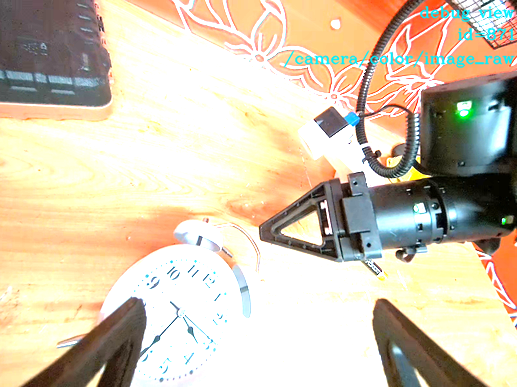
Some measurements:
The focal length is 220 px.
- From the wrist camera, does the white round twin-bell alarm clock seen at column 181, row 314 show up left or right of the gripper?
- Looks like left.
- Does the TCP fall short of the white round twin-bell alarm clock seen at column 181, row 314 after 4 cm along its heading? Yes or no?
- yes
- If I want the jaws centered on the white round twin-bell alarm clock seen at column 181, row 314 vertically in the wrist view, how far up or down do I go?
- Move 7.7 cm down.
